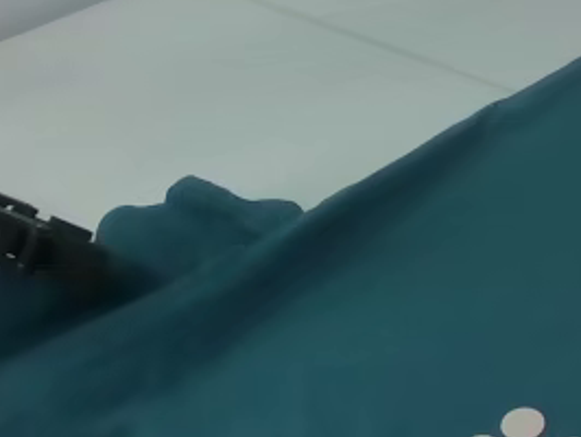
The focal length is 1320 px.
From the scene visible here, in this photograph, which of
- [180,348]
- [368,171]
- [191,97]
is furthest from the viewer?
[191,97]

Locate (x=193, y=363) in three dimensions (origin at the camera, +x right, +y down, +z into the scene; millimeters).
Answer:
(-36, 54, 489)

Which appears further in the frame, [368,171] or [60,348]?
[368,171]

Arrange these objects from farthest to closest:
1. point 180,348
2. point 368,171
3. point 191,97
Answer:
1. point 191,97
2. point 368,171
3. point 180,348

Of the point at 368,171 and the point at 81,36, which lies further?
the point at 81,36

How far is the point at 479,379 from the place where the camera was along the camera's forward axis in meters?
0.445

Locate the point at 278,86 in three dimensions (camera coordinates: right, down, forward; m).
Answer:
(-0.006, -0.071, 0.708)

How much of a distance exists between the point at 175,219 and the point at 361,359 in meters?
0.146

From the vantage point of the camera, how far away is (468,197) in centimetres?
55.1

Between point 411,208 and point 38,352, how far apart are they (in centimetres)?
16.3

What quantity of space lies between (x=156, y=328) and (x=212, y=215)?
8.6 centimetres

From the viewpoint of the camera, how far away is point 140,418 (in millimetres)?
467

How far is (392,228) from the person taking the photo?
0.543 metres

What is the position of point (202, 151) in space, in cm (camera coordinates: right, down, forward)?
(-4.4, -3.3, 65.8)

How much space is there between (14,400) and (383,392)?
138mm

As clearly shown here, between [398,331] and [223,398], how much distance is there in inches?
2.67

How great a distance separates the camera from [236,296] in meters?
0.519

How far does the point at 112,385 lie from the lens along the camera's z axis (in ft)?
1.594

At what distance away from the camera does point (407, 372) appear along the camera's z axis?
1.496 feet

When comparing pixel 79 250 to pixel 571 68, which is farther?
pixel 571 68

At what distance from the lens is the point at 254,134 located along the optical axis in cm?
66.2

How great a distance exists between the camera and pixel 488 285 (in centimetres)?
49.2

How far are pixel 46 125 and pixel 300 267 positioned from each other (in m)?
0.253
